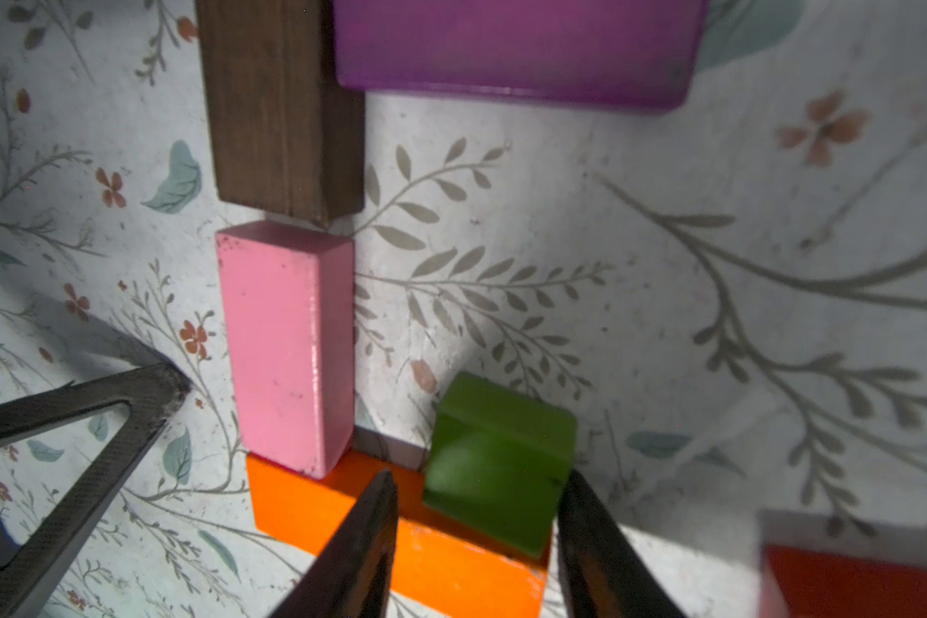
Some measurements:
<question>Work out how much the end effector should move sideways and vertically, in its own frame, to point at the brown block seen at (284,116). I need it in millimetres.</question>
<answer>Left: 39 millimetres, up: 81 millimetres</answer>
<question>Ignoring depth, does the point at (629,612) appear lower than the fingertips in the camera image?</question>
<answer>Yes</answer>
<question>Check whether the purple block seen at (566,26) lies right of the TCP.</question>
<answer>Yes</answer>
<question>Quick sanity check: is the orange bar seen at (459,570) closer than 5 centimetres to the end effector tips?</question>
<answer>Yes</answer>
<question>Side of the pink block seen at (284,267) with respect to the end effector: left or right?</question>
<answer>Left</answer>
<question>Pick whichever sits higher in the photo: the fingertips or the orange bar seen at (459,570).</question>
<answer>The fingertips</answer>
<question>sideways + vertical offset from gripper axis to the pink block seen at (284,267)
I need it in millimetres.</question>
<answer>Left: 45 millimetres, up: 52 millimetres</answer>
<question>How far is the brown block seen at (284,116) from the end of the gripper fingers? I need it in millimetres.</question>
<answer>92 millimetres</answer>
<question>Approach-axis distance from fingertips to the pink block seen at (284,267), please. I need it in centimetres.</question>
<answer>1.4 centimetres</answer>
